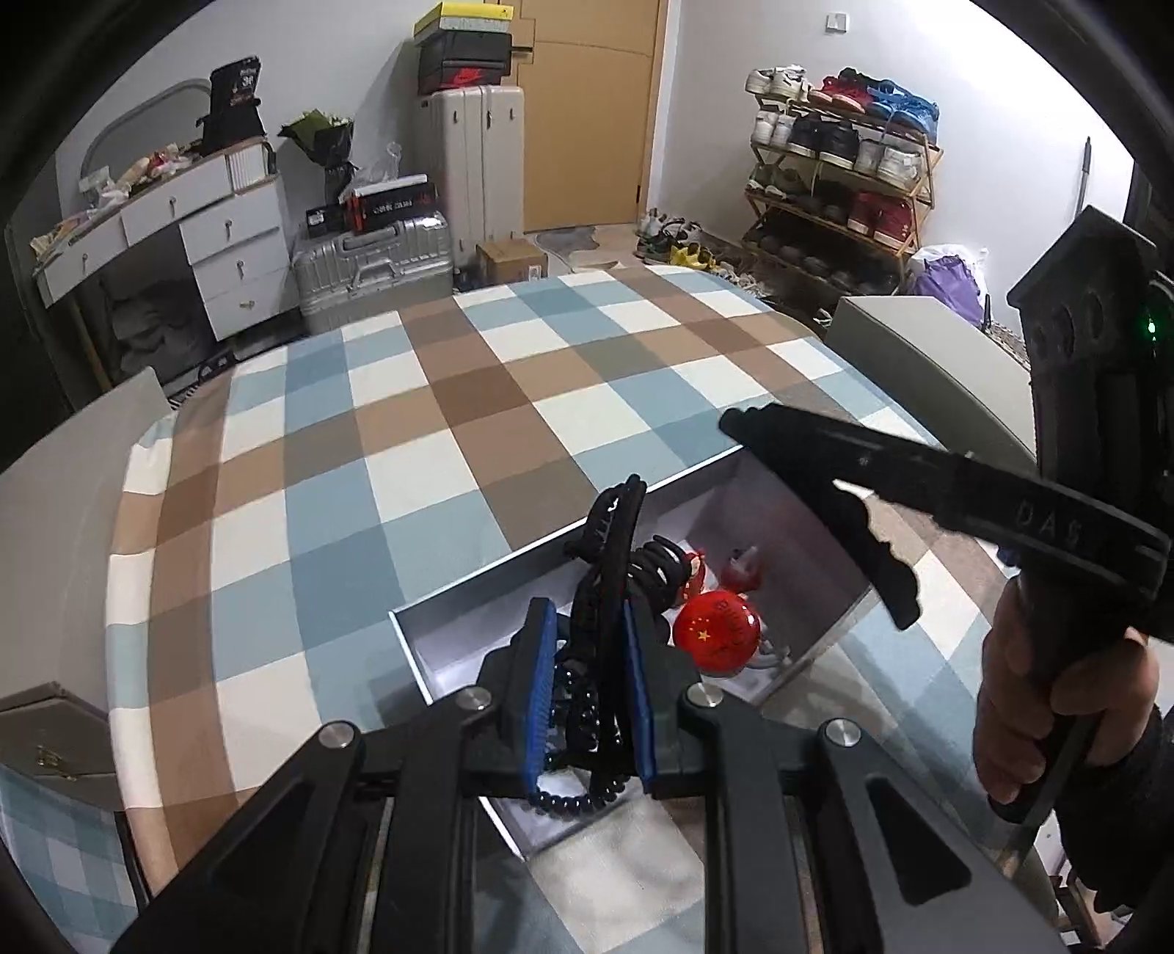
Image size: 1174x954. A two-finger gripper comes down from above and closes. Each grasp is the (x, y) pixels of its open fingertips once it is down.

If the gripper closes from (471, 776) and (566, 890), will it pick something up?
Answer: Yes

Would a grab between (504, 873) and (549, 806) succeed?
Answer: Yes

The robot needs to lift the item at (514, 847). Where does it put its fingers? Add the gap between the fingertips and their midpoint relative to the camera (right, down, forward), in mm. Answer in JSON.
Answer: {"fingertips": [[486, 851], [547, 818]], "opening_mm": 25, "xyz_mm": [-25, 116, 123]}

